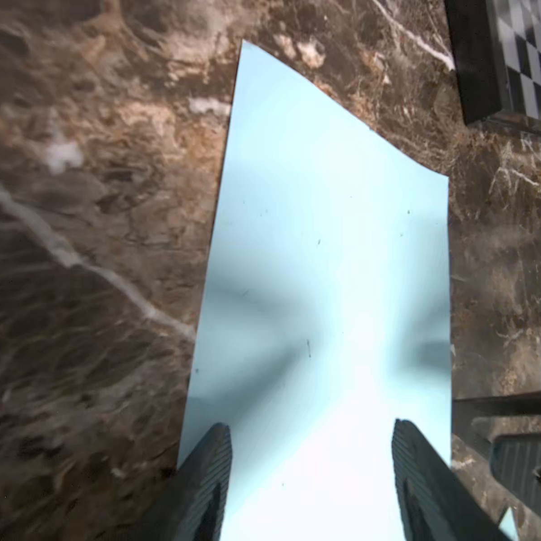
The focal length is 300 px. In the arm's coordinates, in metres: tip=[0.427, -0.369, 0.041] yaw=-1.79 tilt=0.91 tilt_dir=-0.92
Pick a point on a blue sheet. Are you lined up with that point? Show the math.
Blue sheet: pixel (322, 346)
Spot straight below the gripper: (274, 419)
Error right in the picture ~ 0.023 m
Error up in the picture ~ 0.022 m
Picture right, in the arm's axes = (cos(yaw), sin(yaw)) = (cos(-1.79), sin(-1.79)) = (-0.217, -0.976)
Picture up, in the arm's axes = (-sin(yaw), cos(yaw)) = (0.976, -0.217)
Move = error right * picture right + error up * picture up = 0.023 * (-0.217, -0.976) + 0.022 * (0.976, -0.217) = (0.016, -0.027) m
New position = tip + move = (0.427, -0.369) + (0.016, -0.027) = (0.443, -0.396) m
Distance to move = sqrt(0.016**2 + (-0.027)**2) = 0.031 m
Lined up (within 0.02 m)? 0.031 >= 0.02, so no
